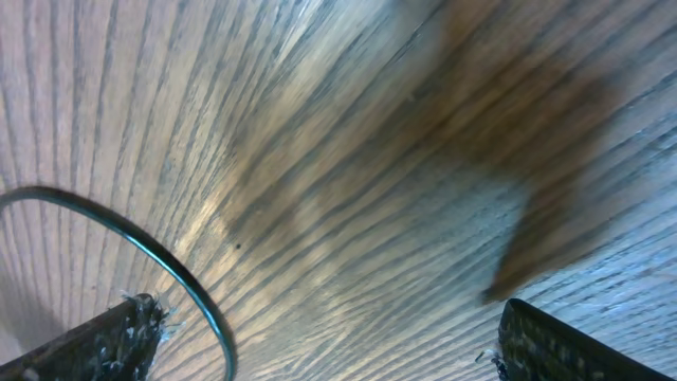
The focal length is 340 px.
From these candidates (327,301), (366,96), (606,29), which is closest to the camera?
(606,29)

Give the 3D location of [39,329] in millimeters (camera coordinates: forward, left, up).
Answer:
(253, 220, -105)

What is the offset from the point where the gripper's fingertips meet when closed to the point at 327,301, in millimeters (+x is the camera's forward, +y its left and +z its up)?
(32, 3, -7)

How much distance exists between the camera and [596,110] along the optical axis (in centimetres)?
6.9

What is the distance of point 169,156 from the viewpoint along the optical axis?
115mm

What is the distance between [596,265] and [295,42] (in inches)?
3.65

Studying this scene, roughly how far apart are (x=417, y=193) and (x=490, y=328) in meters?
0.054

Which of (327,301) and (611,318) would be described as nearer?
(611,318)

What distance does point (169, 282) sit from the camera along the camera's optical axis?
0.514 feet

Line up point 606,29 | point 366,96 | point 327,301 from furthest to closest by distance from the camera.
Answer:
point 327,301
point 366,96
point 606,29

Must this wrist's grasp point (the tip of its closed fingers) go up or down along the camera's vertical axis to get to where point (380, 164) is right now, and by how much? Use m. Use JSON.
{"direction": "up", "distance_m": 0.041}

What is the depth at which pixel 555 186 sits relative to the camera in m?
0.079

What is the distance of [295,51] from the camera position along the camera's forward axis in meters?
0.083

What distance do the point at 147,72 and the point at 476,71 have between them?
0.295 ft

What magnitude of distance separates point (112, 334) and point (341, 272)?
6.6cm

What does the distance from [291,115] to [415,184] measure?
0.038 metres

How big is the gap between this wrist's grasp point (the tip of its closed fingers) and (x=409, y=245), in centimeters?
2.9

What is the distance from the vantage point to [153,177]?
123 mm

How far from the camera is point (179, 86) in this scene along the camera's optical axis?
99mm

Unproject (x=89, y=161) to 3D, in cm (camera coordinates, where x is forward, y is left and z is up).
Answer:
(13.0, 9.4, 1.1)

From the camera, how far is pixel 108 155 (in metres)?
0.125

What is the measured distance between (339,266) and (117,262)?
0.381 ft

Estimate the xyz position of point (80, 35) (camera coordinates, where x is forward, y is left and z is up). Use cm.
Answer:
(10.1, 7.5, 4.5)

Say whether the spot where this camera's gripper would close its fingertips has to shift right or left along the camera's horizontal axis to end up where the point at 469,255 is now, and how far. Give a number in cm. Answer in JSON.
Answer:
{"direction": "right", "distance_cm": 3.8}

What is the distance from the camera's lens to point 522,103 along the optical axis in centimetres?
7.2

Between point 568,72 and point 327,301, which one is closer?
point 568,72

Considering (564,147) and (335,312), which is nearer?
(564,147)
